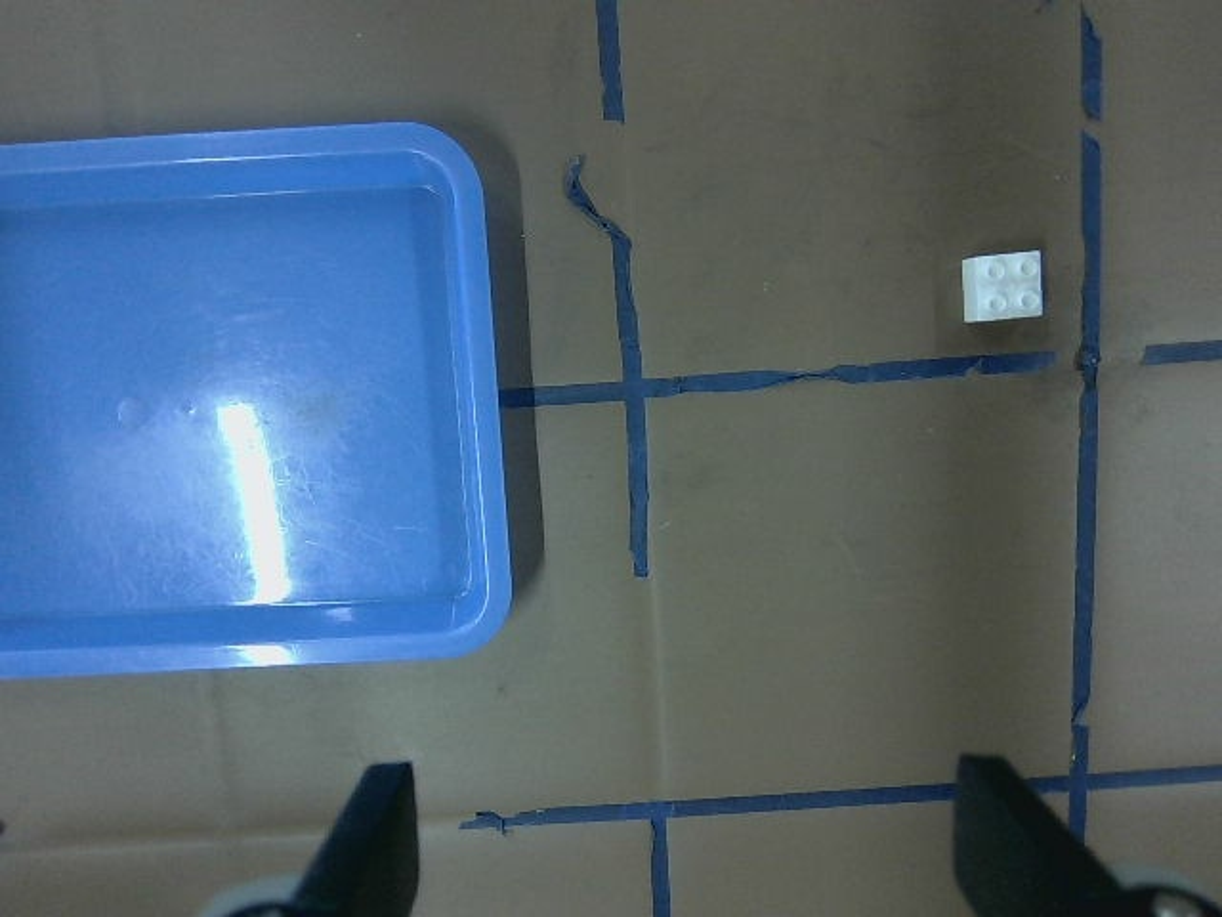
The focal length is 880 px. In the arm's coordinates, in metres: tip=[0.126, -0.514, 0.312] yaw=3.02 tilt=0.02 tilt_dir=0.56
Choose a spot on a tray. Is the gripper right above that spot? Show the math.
Tray: at (252, 434)
Where the gripper would land: (647, 506)
Error right in the image ≈ -0.208 m
Error up in the image ≈ 0.041 m
Image right, in the arm's axes = (cos(yaw), sin(yaw)) = (cos(3.02), sin(3.02)) = (-0.993, 0.121)
Image up, in the arm's axes = (-sin(yaw), cos(yaw)) = (-0.121, -0.993)
Move = error right × image right + error up × image up = -0.208 × (-0.993, 0.121) + 0.041 × (-0.121, -0.993) = (0.202, -0.066) m
Goal = tip + move = (0.126, -0.514) + (0.202, -0.066) = (0.328, -0.580) m
Distance to move = √(0.202² + (-0.066)²) = 0.213 m
Lined up (within 0.02 m)? 0.213 ≥ 0.02, so no
